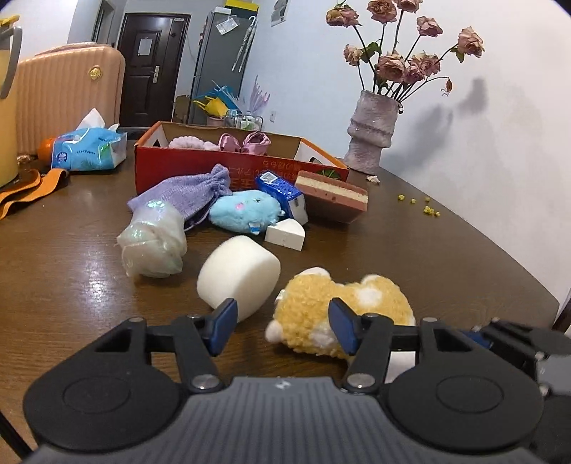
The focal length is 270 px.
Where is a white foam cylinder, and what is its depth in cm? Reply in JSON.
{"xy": [239, 271], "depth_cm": 16.9}
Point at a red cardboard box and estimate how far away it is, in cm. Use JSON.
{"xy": [200, 167], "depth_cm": 33.7}
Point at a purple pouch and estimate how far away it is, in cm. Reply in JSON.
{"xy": [186, 192], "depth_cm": 27.7}
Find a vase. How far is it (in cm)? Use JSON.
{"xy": [373, 131], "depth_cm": 66.0}
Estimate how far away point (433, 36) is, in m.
0.414
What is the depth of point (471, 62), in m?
0.516
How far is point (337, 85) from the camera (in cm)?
116.5
